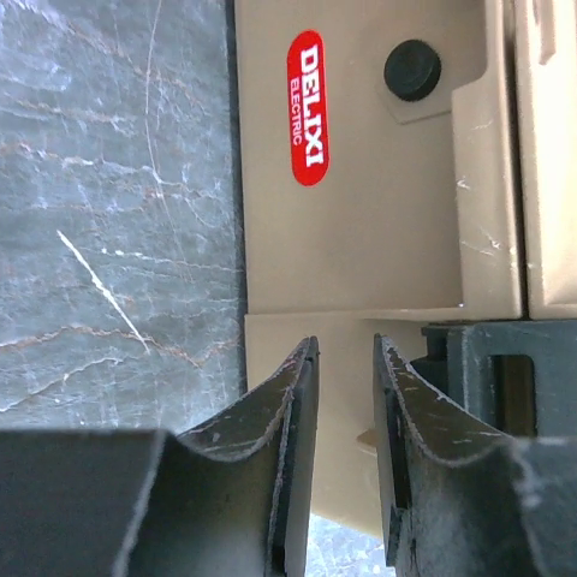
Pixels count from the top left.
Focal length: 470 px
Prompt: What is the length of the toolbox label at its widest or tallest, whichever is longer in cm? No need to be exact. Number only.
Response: 8

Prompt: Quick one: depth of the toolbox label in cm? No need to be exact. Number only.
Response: 24

